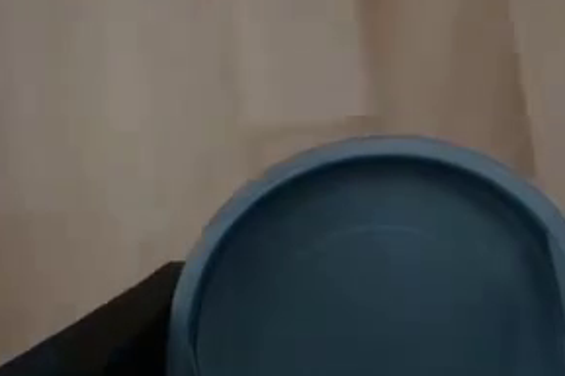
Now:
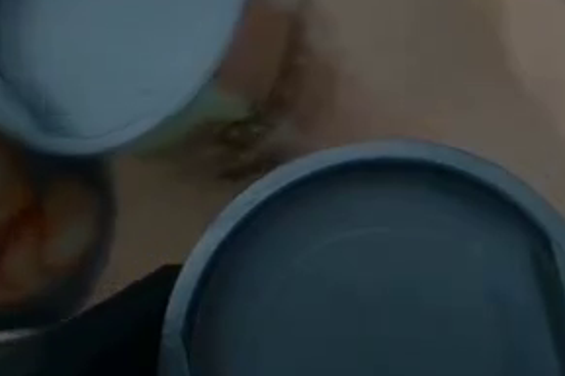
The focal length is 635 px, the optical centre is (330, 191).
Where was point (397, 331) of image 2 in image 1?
moved
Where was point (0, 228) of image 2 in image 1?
out of view
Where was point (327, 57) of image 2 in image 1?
out of view
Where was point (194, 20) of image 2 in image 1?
out of view
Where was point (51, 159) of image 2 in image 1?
out of view
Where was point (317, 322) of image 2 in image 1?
moved
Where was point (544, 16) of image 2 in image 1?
out of view
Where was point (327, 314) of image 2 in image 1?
moved
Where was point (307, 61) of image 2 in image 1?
out of view
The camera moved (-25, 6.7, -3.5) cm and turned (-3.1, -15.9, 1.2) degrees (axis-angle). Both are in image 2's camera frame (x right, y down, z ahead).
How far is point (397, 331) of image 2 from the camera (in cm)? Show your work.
Same point in image 1: it moved, so can't triangulate
Estimated depth ≈ 9.3 cm
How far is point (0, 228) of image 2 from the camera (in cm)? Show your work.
Same point in image 1: out of view, so can't triangulate
Estimated depth ≈ 13.7 cm
